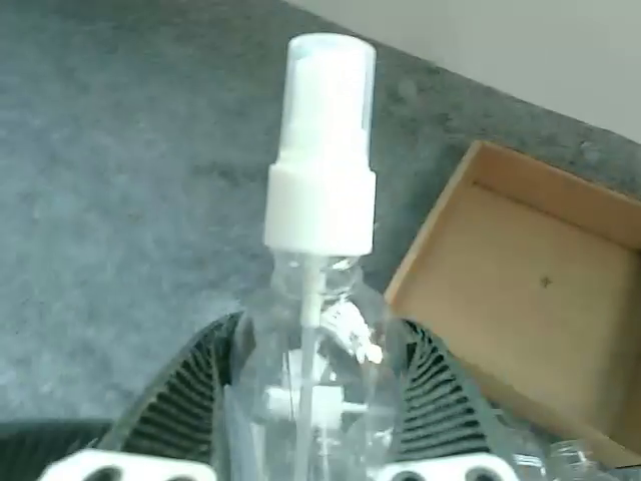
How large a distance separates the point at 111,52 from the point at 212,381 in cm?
45.5

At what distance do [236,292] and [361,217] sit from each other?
0.732 feet

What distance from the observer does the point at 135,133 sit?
1.269ft

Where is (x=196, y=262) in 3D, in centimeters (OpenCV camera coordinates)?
(-9.5, 1.5, 31.8)

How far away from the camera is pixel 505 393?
25.2 centimetres

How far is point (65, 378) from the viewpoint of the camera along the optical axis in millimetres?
275

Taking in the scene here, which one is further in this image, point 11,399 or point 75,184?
point 75,184

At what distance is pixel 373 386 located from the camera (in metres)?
0.10

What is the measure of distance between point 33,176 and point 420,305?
1.042 ft

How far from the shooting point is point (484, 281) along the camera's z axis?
0.30 m

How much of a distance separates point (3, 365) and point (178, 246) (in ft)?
0.42

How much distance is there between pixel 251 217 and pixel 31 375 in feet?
0.56

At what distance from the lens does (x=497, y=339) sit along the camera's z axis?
28.4cm

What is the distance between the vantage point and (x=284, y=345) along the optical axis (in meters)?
0.10

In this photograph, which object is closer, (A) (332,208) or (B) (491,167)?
(A) (332,208)

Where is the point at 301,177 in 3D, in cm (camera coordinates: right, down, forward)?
(-0.6, -1.3, 9.4)

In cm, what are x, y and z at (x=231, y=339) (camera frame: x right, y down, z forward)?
(-2.4, 2.3, 10.7)

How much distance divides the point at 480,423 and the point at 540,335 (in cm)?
22.8

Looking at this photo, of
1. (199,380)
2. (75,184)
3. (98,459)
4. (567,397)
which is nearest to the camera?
(98,459)

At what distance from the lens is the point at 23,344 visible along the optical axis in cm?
28.7

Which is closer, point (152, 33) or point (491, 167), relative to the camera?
point (491, 167)

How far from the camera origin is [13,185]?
0.36m

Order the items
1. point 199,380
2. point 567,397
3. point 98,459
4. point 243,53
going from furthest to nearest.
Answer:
point 243,53
point 567,397
point 199,380
point 98,459
